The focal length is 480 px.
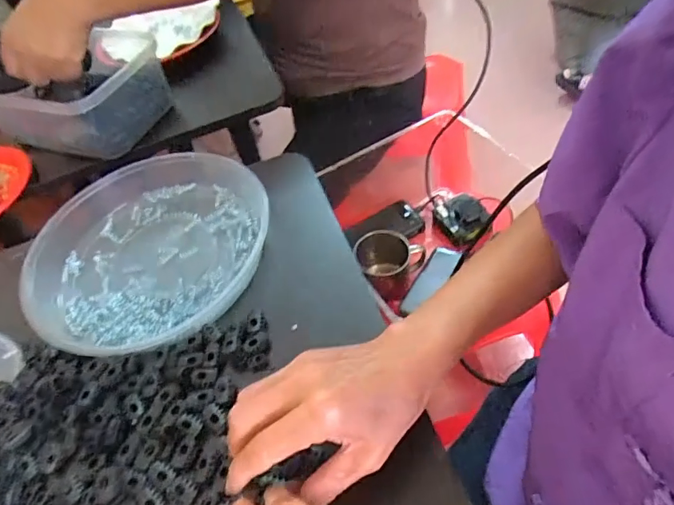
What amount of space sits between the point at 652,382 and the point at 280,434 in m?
0.204

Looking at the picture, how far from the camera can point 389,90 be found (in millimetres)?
914

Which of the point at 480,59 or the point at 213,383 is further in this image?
the point at 480,59

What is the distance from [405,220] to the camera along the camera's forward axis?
835 millimetres

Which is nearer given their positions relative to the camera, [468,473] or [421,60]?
[468,473]

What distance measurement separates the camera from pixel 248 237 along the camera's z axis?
0.474m

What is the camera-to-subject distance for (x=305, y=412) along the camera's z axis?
260 millimetres

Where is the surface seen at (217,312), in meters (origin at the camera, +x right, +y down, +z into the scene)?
(-0.106, 0.053, 0.423)

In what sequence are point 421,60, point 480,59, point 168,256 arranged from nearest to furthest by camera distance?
1. point 168,256
2. point 421,60
3. point 480,59

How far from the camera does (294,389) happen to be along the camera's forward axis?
268mm

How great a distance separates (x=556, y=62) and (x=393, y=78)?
1.208m

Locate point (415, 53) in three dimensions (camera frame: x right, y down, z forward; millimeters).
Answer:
(149, -380, 914)

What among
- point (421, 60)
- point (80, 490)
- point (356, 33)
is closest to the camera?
point (80, 490)

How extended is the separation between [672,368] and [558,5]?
5.690 ft

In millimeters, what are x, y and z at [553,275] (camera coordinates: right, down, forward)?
(171, 18, 379)

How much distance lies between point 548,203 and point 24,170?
0.612 meters

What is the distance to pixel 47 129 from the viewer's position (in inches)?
24.82

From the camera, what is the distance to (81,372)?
1.294 feet

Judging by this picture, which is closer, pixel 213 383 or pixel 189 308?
pixel 213 383

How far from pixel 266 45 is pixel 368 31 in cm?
17.7

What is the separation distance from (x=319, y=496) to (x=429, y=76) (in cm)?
100.0

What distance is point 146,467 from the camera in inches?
13.62

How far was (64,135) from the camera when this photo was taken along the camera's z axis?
0.640m
